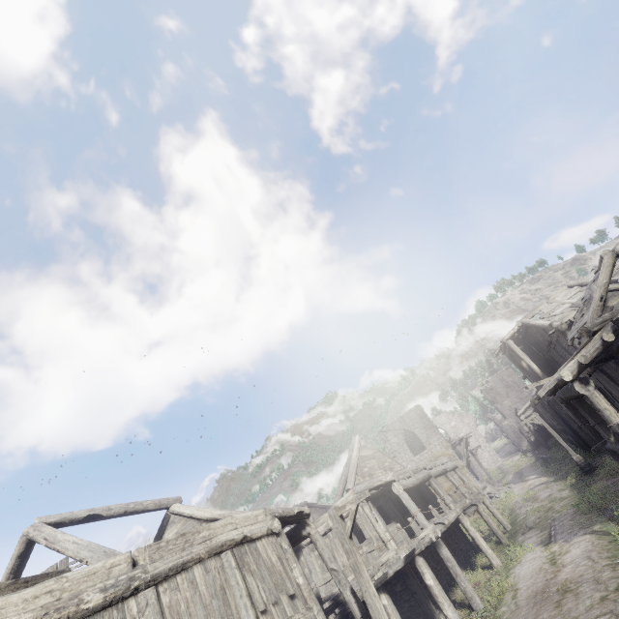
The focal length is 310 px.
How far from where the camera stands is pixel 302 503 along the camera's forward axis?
36812 mm

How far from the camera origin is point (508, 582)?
473 inches

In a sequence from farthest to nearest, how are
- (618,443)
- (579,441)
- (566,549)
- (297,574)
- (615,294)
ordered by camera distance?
(579,441) → (615,294) → (566,549) → (618,443) → (297,574)

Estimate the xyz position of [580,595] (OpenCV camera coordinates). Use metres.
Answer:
(7.42, 7.82, 8.47)

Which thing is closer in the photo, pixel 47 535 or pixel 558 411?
pixel 47 535

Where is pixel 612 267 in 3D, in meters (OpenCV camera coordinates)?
(14.66, -2.03, 14.96)

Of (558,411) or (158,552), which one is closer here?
(158,552)

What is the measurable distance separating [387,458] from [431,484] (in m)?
4.07

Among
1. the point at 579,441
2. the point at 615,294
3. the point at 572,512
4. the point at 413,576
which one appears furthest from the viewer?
the point at 579,441

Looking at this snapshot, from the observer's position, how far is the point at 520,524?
1978 centimetres

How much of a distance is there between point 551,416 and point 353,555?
32.7 metres

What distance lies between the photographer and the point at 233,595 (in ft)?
26.4

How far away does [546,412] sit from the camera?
3359 centimetres

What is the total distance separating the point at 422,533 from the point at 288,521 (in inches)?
223

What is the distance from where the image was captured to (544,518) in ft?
59.3

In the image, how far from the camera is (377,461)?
20.7 metres

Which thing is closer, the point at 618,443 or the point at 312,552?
the point at 618,443

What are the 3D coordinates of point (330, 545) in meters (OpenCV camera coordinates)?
(1.09, 12.43, 16.27)

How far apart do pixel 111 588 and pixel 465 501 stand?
1718 cm

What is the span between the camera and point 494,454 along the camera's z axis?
4969 cm

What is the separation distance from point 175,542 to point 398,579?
11321mm

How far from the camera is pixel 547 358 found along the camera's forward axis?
28734mm

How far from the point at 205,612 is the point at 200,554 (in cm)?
117
